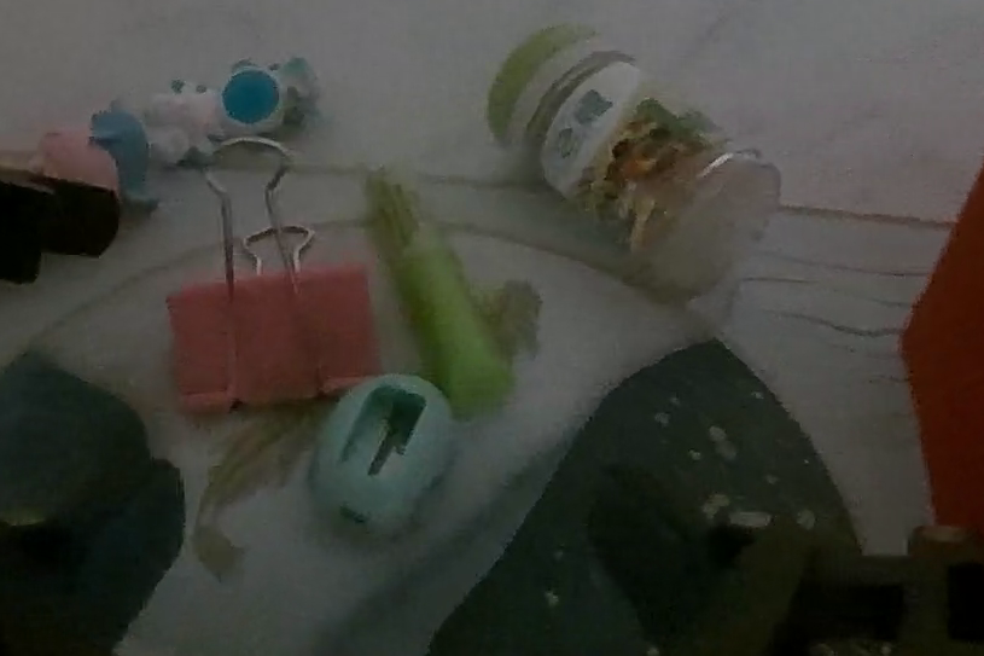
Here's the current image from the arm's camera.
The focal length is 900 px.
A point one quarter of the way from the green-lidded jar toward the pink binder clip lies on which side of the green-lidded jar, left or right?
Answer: left
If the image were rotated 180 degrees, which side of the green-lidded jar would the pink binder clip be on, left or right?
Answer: right
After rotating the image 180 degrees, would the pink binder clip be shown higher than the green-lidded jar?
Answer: yes
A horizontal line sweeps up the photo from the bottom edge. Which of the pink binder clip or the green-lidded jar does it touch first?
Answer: the pink binder clip
